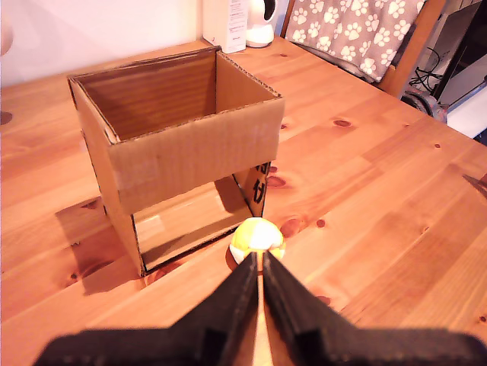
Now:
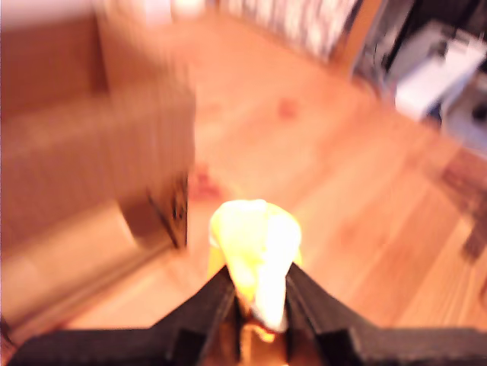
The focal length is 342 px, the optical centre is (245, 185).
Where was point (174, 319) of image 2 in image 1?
on the gripper
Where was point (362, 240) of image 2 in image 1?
[404, 226]
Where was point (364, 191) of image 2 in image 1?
[407, 186]
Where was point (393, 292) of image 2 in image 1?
[429, 269]
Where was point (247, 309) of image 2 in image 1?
moved
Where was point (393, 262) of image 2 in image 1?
[431, 246]
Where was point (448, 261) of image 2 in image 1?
[480, 250]
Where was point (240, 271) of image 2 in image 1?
moved
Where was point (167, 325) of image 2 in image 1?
on the gripper
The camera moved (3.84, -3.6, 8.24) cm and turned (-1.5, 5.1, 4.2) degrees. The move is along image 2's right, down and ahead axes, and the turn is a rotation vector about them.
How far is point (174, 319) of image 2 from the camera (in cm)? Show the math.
Same point in image 1: it moves with the camera, so can't triangulate
Depth by eye ≈ 8.2 cm
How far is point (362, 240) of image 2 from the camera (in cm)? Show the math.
Same point in image 1: (404, 226)
Lens distortion: small
With the camera's turn undone = (404, 226) rotated by (1.5, -5.1, -4.2) degrees = (370, 205)
Shift in y = 205 - 240 = -35 px
Pixels from centre = 205 - 185 = 20 px
Depth = (focal length · move down - pixels from centre · move ahead) / shift = (342 · (-3.6) - 20 · 8.24) / (-35) = (-1231.2 - 164.8) / (-35) = -1396 / (-35) = 39.9 cm
